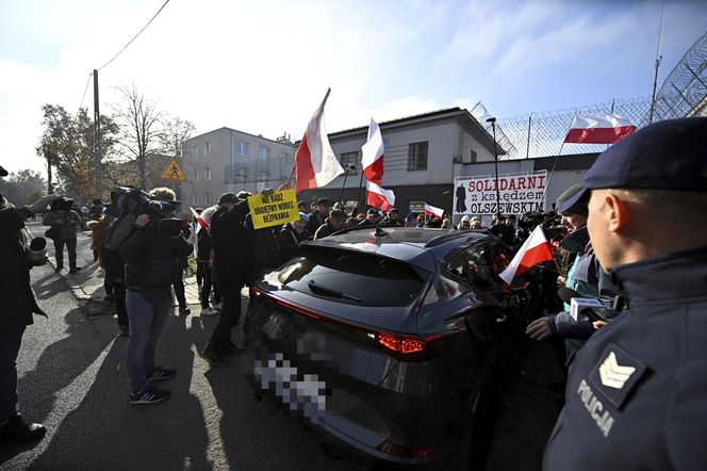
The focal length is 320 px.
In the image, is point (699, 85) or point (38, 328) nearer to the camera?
point (38, 328)

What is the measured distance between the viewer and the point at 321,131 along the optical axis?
15.0 feet

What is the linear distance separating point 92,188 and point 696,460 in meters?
30.2

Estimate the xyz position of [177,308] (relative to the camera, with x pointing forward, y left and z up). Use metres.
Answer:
(5.41, 3.01, -1.25)

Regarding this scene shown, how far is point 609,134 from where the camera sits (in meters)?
6.45

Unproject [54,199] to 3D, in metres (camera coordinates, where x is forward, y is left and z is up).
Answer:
(2.74, 2.59, 0.31)

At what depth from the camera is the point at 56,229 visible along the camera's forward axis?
775cm

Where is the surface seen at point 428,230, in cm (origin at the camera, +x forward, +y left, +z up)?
(314, -74, 5)

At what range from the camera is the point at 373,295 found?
2086 millimetres

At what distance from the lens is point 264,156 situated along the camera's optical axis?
3400cm

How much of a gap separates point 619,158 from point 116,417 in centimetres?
365

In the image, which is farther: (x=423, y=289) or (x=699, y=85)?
(x=699, y=85)

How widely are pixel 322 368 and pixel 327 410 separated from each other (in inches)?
9.8

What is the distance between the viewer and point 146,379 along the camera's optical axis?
113 inches

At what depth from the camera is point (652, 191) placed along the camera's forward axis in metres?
0.76

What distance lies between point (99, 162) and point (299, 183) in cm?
1290

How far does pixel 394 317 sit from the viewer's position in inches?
74.3

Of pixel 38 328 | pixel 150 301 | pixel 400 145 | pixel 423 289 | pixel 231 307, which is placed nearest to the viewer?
pixel 423 289

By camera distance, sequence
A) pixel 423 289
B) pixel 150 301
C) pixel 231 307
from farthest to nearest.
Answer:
pixel 231 307 > pixel 150 301 > pixel 423 289

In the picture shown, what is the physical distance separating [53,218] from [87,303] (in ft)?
13.6

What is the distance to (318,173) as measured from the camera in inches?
176

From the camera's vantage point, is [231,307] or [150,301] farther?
[231,307]

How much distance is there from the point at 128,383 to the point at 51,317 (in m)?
2.96
